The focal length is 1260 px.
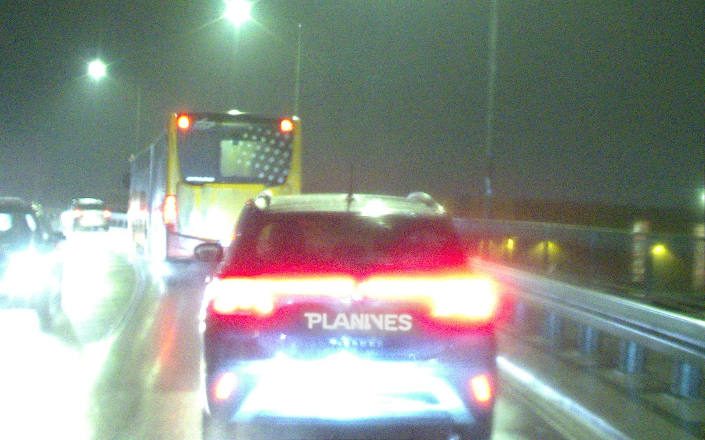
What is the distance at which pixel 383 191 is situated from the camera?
644cm

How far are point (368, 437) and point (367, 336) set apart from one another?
502mm

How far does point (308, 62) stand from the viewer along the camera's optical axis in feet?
20.8

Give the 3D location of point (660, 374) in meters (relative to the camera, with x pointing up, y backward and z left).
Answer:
(-1.31, -10.48, -2.59)

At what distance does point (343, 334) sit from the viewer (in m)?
6.30

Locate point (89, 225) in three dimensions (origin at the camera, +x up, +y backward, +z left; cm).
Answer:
(-45, -5656, 1174)

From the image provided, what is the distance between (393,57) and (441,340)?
1.46m

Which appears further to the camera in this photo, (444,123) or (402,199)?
(402,199)

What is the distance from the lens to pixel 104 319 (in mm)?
14987

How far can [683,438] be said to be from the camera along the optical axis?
7.67 metres

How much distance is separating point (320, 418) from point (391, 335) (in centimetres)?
55

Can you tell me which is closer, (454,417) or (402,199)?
(454,417)

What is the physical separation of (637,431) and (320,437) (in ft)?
8.44

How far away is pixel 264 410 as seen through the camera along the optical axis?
6.21 m

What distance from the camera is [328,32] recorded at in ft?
21.0

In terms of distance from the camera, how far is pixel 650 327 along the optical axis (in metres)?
9.34

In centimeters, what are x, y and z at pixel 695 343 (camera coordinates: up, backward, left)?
(-84, -831, -228)

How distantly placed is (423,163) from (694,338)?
291 centimetres

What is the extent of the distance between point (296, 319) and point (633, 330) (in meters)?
4.08

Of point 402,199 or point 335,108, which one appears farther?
point 402,199

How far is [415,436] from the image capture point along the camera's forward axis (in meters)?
6.31
